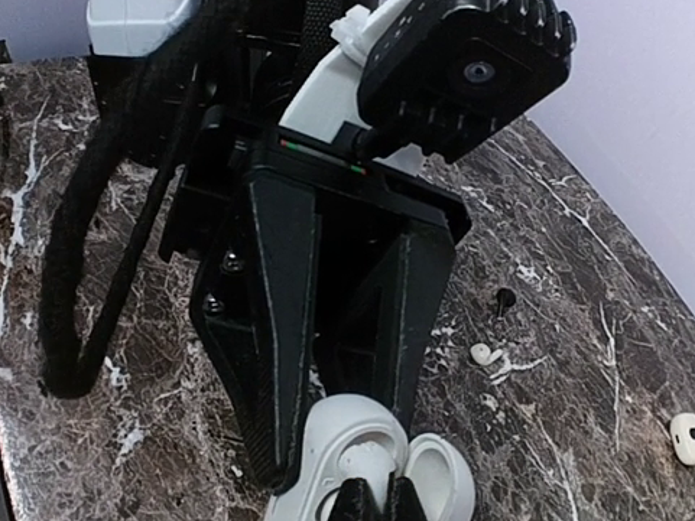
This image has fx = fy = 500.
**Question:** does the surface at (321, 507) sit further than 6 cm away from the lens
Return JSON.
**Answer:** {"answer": true}

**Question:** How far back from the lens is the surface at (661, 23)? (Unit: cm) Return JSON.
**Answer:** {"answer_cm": 51.6}

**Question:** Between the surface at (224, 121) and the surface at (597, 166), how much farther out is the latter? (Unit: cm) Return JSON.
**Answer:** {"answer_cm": 51.1}

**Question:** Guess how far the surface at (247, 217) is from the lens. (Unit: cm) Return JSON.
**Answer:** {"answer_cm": 12.9}

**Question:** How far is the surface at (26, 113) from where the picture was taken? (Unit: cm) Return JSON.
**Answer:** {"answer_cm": 39.1}

